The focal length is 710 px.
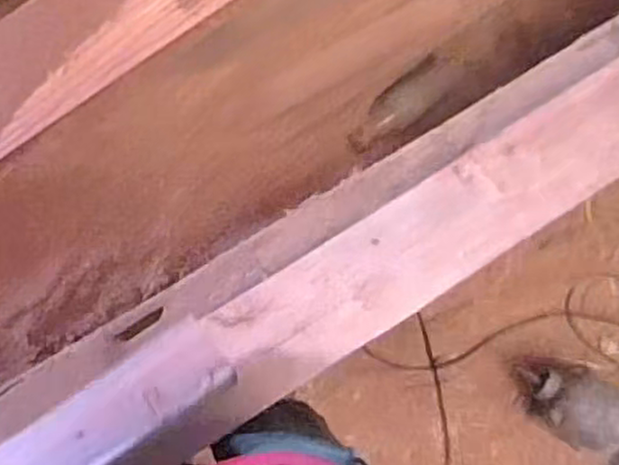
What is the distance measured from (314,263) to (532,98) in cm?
38.6

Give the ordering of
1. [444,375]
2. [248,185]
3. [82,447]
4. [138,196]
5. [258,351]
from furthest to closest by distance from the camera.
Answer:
[444,375] → [248,185] → [138,196] → [258,351] → [82,447]

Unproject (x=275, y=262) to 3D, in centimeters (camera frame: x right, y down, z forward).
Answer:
(-4.5, 3.9, 91.0)

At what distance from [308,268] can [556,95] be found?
15.98 inches

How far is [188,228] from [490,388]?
3.314 ft

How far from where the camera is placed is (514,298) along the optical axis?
5.784 ft

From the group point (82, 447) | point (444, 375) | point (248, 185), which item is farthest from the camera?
point (444, 375)

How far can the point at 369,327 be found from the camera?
0.873 meters

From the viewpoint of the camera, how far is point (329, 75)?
3.351 feet

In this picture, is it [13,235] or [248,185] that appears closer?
[13,235]

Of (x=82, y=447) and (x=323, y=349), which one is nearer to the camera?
(x=82, y=447)

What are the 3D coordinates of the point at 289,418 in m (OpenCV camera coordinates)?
(-0.031, 0.279, 1.070)

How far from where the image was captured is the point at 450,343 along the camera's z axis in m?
1.720

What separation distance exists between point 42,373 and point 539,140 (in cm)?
70.2

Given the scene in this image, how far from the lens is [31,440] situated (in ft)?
2.058

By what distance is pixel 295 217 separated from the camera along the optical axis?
95.2cm

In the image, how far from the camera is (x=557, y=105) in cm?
95.4

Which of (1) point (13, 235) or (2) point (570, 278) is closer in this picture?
(1) point (13, 235)

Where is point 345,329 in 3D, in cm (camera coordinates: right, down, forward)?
(4.1, 11.6, 86.7)

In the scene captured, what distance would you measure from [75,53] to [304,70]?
0.348m

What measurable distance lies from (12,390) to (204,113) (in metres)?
0.442

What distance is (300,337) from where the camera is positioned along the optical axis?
85.1 cm

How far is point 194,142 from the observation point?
95.6 centimetres
